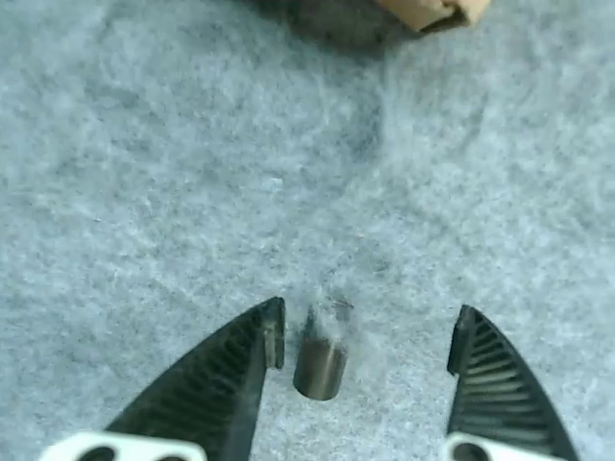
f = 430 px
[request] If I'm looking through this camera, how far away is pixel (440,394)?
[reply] ~172 millimetres
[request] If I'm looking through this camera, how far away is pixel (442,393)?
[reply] ~172 millimetres
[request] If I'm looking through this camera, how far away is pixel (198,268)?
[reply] ~155 millimetres
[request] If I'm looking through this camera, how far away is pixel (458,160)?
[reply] ~141 millimetres
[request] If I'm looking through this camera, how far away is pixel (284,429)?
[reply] ~177 millimetres
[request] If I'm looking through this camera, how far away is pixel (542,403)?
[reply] ~90 millimetres
